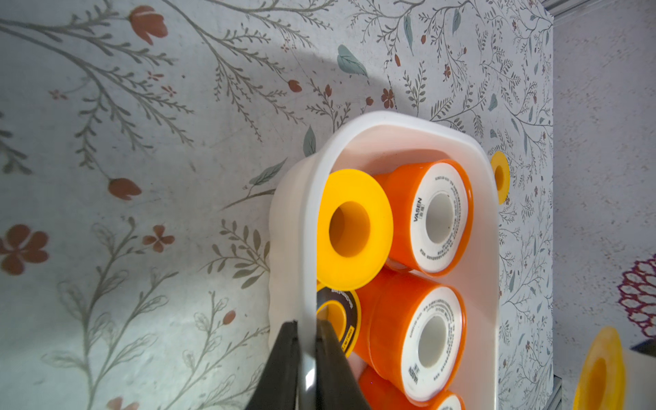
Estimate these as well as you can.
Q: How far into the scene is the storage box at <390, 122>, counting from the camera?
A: Around 11.1 cm
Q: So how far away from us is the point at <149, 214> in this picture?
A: Around 11.2 cm
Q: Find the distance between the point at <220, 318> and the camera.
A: Around 13.0 cm
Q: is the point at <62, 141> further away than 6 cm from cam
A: Yes
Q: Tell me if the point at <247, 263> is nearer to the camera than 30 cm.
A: Yes
